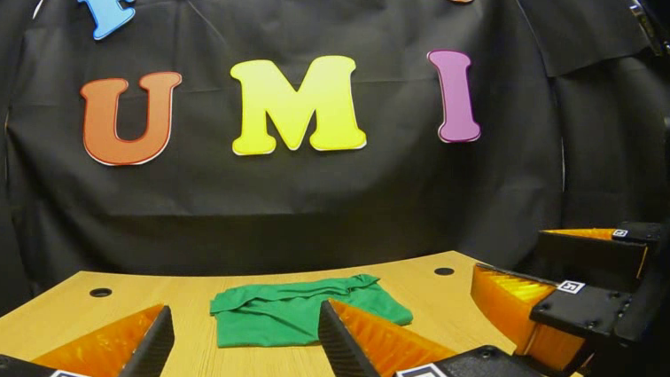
The surface at (497, 153) and the surface at (190, 6): which one is nearer to the camera?
The closer one is the surface at (190, 6).
What distance separates the surface at (431, 167) from the camera?
0.760 m, roughly.
What's the distance between the surface at (266, 169) and the surface at (497, 153)?
Around 0.702 m, point to point.
In this picture, how far from the camera is the surface at (266, 169)?
It's roughly 0.682 m from the lens.
does the surface at (110, 215) exceed 0.3 m in distance from the camera
yes
How much distance separates the camera from the surface at (129, 106)?
Estimated at 0.573 m.
